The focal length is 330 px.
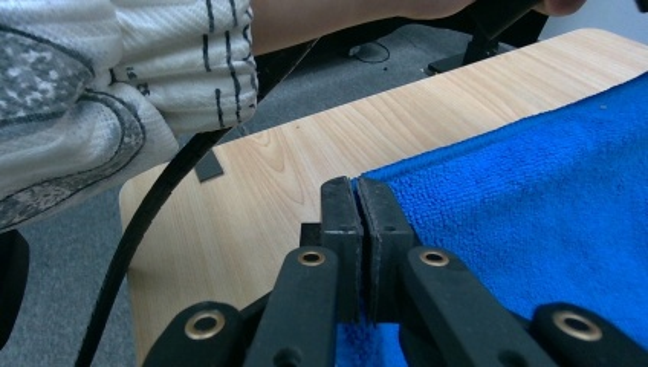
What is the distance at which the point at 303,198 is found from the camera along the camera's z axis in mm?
260

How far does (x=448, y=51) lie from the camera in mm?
1560

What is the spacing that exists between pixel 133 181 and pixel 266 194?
0.121 metres

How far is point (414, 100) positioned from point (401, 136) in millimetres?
63

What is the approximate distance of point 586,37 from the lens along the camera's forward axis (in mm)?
423

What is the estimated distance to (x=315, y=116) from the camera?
32.9cm

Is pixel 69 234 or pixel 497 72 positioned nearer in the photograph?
pixel 497 72

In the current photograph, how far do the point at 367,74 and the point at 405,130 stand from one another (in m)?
1.224

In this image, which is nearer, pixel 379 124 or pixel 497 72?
pixel 379 124

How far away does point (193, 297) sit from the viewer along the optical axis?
8.19 inches

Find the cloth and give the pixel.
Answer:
(537, 175)

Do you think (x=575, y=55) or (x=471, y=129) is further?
(x=575, y=55)

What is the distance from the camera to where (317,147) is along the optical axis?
299 millimetres

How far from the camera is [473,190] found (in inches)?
4.49

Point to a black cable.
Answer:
(144,230)

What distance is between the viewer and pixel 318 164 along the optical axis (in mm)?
285

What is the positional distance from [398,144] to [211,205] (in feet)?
0.549

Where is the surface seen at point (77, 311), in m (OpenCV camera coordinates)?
(-0.616, 0.321, 0.824)

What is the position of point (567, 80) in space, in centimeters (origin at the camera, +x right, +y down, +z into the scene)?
(26.6, -11.2, 35.9)

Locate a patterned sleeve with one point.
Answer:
[115,84]
